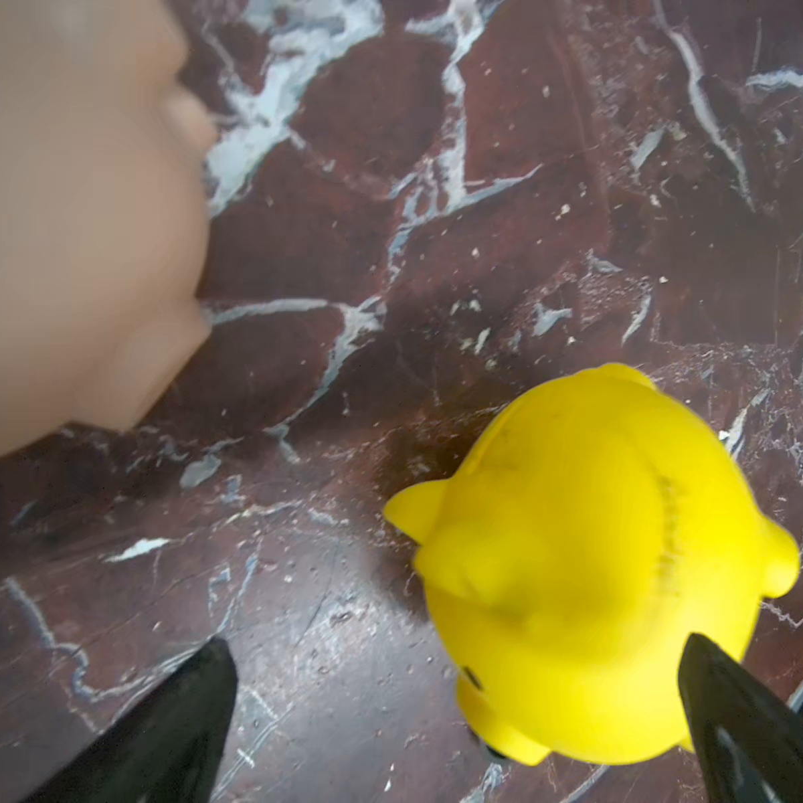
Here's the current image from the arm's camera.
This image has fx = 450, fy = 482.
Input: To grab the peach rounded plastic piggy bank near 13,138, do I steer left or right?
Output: left
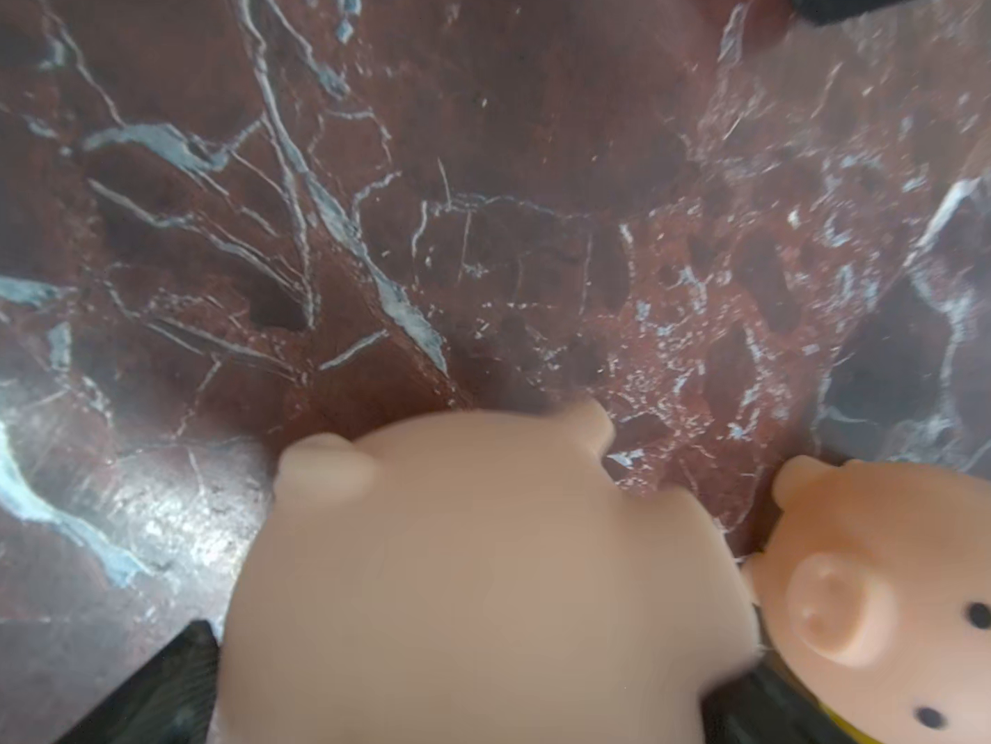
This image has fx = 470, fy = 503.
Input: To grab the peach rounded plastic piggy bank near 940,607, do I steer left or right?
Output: right
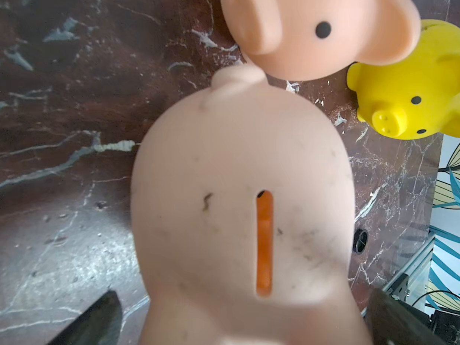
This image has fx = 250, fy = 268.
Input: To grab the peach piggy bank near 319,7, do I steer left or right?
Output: right
